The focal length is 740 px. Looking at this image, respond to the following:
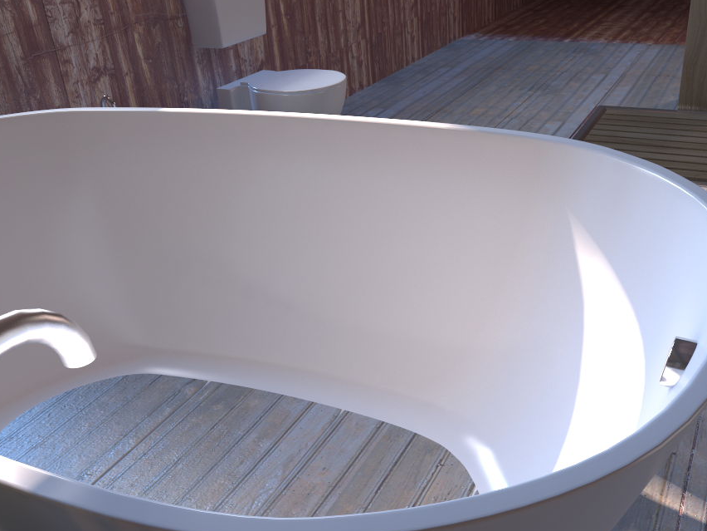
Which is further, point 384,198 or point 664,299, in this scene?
point 384,198

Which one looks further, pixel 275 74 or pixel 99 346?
pixel 275 74

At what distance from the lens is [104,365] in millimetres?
2036

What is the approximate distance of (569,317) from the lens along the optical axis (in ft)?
4.77

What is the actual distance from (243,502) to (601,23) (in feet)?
17.7

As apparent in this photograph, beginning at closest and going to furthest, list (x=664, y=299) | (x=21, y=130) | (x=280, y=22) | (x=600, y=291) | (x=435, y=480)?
(x=664, y=299), (x=600, y=291), (x=435, y=480), (x=21, y=130), (x=280, y=22)

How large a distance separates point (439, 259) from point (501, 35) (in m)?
4.54

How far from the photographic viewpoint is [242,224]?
6.24 ft

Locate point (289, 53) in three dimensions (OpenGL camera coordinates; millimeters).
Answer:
(-333, 1098, -3849)

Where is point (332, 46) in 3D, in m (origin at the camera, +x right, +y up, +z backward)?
(-0.12, 1.24, -4.19)

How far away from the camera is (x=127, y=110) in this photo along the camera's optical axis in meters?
1.94

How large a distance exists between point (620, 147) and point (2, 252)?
2523 millimetres

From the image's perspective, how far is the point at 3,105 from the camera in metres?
2.51

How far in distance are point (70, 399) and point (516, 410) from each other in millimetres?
1151

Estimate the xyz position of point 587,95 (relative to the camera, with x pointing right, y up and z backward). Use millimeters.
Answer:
(1303, 945, -4068)

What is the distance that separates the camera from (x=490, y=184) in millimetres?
1565

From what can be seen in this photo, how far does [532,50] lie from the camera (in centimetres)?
518

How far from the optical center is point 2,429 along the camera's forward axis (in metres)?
1.85

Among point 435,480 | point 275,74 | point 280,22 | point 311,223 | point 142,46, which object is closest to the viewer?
point 435,480

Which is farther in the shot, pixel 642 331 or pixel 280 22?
pixel 280 22

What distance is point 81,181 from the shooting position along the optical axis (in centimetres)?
202

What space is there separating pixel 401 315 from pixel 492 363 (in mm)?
254

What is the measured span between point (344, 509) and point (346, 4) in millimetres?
3385
